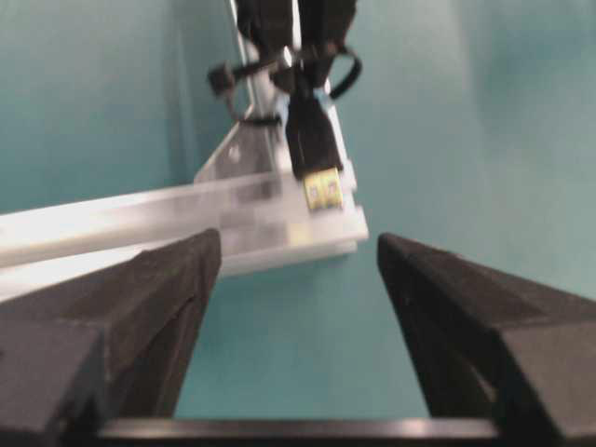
Quick one: depth of the spot at (401, 288)? Around 14.7 centimeters.
How far away from the viewer does the spot at (543, 224) sit? Around 26.6 centimeters.
What's the camera depth reading for the spot at (514, 238)? Around 26.2 centimeters.
Please tell me the depth of the spot at (480, 49) as seen from the camera. Around 28.6 centimeters.
the depth at the spot at (316, 99)? Around 20.1 centimeters.
Checking: how far is the spot at (305, 301) from my camera right now? Around 24.2 centimeters.
the depth at the spot at (124, 254)? Around 20.9 centimeters.
Roughly how far is the spot at (124, 254) from the spot at (316, 99) in the actual scene? Around 8.6 centimeters.
